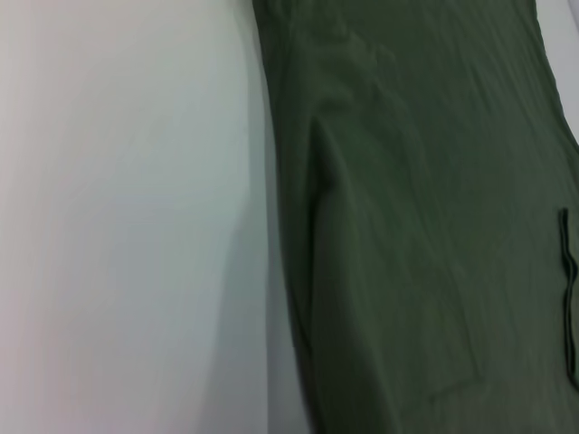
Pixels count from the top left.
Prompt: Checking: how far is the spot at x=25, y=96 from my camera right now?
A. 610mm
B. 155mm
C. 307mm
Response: B

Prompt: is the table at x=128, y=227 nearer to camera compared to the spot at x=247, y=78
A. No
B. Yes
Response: B

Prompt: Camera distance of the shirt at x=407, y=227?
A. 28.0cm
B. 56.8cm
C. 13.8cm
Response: A

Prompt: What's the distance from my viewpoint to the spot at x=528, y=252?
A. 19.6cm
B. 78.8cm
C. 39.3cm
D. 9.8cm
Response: C

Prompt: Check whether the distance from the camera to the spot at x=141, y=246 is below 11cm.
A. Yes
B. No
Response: B

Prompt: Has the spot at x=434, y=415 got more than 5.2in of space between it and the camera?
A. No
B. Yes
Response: B

